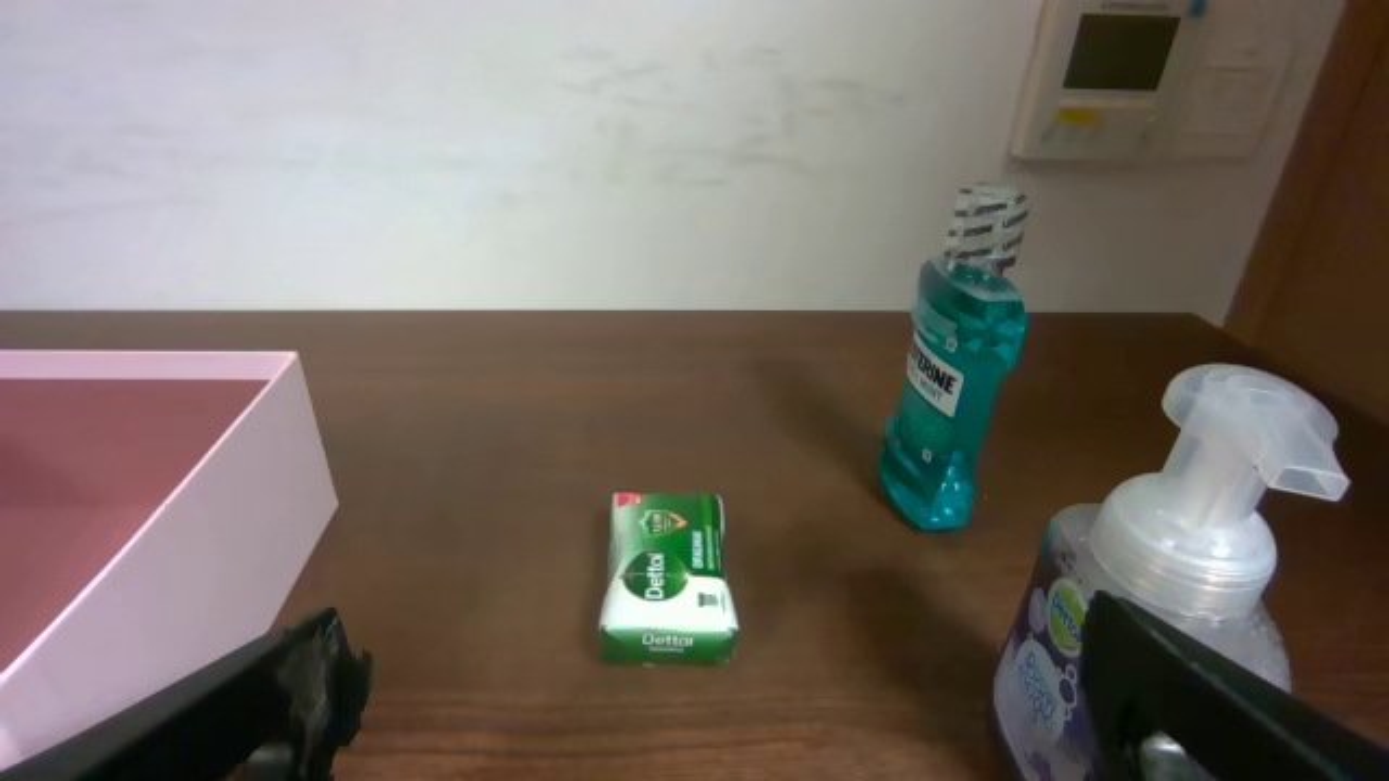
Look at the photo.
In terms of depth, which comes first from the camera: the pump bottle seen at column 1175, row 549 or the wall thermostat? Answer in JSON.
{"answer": "pump bottle"}
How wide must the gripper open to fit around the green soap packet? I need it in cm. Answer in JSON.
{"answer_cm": 5.0}
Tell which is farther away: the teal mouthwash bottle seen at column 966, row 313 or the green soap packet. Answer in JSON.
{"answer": "teal mouthwash bottle"}
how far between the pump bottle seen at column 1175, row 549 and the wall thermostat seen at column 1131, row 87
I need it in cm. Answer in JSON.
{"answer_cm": 52.2}
